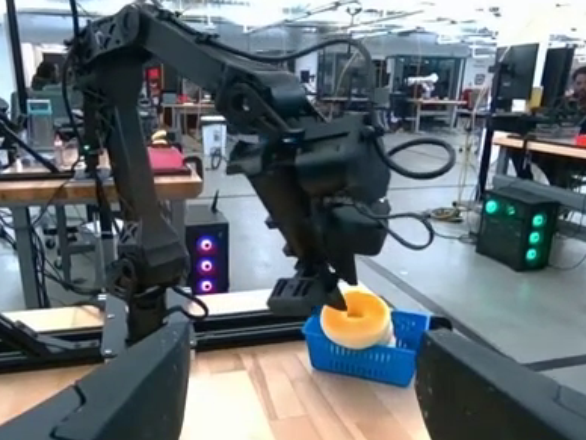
Query: Does the yellow doughnut at pixel (358, 328) fit in 0.1 m of space side to side?
Result: Yep.
Query: Checking: how far is the blue basket at pixel (385, 363) from the yellow doughnut at pixel (358, 328)? I need it in meters.
Result: 0.054
